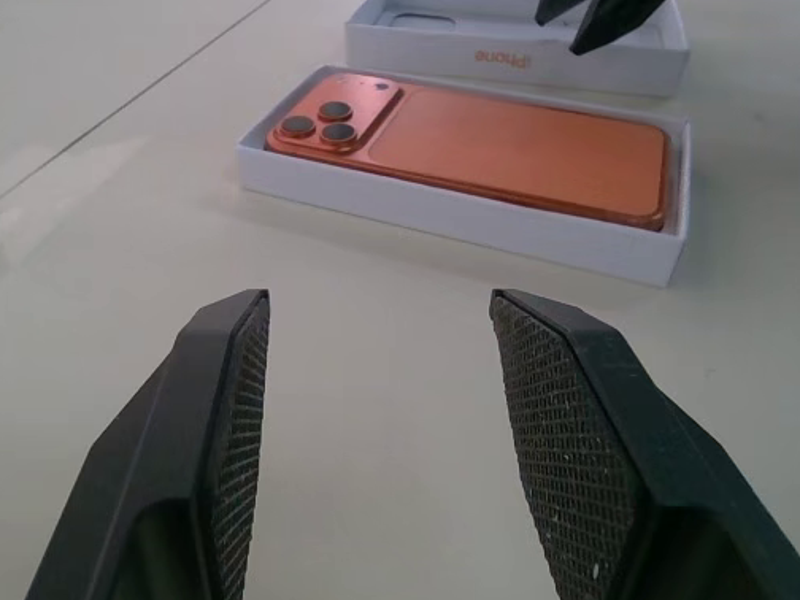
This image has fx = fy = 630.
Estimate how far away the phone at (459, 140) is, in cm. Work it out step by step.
Real size ~ 15.7 cm
Opposite edges: (291, 108), (666, 180)
Size in pixels = sqrt((666 - 291)**2 + (180 - 108)**2) = 382 px
Depth = focal length * real size / size in pixels = 630 * 15.7 / 382 = 25.9 cm
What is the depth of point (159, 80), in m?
0.373
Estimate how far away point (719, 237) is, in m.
0.234
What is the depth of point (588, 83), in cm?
32.9
